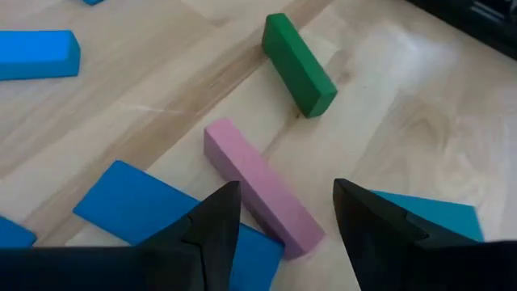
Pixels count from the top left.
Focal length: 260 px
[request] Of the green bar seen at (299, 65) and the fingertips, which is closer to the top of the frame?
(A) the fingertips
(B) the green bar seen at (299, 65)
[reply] B
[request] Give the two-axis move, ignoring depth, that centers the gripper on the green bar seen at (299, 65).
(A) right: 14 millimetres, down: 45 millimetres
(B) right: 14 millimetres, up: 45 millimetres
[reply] B
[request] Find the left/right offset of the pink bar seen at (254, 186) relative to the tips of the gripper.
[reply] left: 13 millimetres
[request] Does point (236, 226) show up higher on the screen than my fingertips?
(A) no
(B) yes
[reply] A
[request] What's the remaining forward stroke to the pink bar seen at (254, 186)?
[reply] 7 millimetres
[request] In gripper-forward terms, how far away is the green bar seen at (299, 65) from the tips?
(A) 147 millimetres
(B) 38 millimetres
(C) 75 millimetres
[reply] C
